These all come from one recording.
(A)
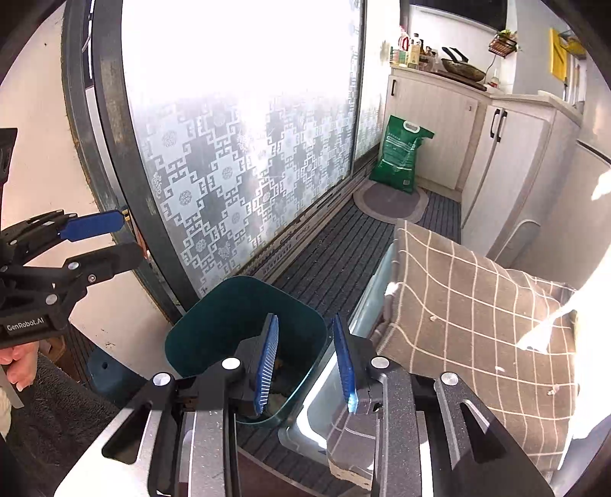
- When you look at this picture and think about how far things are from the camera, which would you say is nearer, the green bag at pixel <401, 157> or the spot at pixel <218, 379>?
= spot at pixel <218, 379>
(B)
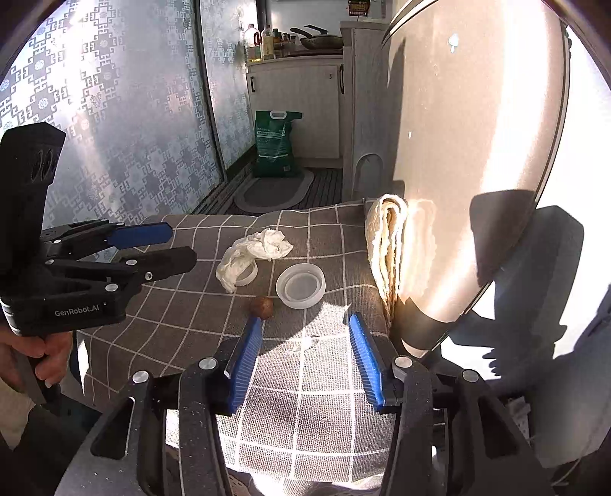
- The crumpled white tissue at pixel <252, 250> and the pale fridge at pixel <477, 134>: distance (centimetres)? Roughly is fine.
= 18
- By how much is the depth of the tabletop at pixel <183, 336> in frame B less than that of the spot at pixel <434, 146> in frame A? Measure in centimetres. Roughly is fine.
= 95
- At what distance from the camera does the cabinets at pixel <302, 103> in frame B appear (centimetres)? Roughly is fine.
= 114
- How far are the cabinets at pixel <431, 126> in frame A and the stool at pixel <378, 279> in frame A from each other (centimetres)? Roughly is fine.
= 128
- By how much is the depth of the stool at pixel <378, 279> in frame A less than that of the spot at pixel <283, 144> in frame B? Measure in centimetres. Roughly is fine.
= 99
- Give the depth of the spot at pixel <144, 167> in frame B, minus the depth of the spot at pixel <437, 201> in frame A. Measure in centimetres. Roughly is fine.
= -63
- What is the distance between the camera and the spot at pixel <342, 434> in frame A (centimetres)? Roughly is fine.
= 13
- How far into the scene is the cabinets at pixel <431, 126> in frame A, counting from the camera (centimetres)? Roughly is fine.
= 104
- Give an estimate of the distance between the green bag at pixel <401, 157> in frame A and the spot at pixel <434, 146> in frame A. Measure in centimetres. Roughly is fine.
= 23
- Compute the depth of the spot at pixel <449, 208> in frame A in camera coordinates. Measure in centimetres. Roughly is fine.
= 116
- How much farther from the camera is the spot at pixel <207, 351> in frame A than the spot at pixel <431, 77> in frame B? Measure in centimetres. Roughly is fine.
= 34
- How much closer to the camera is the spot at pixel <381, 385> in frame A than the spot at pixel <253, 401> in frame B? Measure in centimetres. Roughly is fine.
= 5
